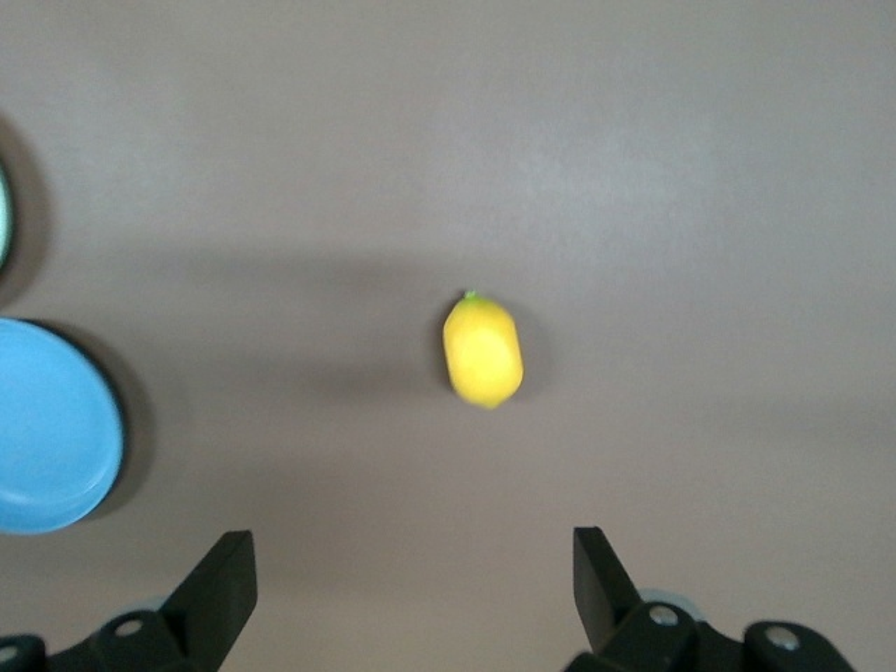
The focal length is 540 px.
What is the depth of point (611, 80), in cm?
41.2
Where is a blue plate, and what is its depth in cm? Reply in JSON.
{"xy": [60, 416], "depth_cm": 47.7}
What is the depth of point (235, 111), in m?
0.431
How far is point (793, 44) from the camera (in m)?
0.400
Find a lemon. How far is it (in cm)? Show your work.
Pixel: (483, 357)
Endpoints: (470, 291), (493, 408)
Span in pixels = √((493 − 470)² + (408 − 291)²) = 119 px
Actual span ≈ 9.2 cm
Depth = focal length × actual span ÷ span in pixels = 540 × 9.2 ÷ 119 = 41.7 cm
